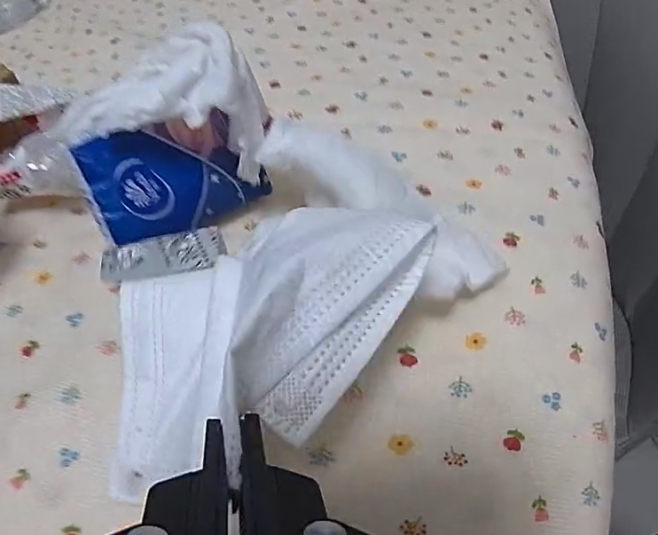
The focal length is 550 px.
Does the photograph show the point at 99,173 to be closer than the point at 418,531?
No

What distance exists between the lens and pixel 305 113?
11.39 inches

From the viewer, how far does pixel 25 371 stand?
0.180 meters

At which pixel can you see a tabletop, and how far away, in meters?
(447,57), 0.335 meters

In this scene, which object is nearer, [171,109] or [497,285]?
[171,109]

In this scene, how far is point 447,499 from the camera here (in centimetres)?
15.1

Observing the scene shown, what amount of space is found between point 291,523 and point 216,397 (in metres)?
0.051

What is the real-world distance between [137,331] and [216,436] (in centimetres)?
6.3

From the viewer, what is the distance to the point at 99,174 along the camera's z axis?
19.3 cm

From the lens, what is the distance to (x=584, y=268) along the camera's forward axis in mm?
212

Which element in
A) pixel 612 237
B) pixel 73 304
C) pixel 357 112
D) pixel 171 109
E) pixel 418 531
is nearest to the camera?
pixel 418 531

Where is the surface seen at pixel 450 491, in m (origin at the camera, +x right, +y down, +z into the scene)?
(0.039, 0.066, 0.152)

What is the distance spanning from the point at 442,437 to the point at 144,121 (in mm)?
147

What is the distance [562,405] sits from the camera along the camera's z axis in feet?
0.561

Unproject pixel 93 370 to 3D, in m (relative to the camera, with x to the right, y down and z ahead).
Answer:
(-0.084, 0.037, 0.181)

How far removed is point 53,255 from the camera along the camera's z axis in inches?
8.72

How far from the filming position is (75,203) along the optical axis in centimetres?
24.6

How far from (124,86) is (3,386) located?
127 mm

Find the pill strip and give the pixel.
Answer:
(167,251)
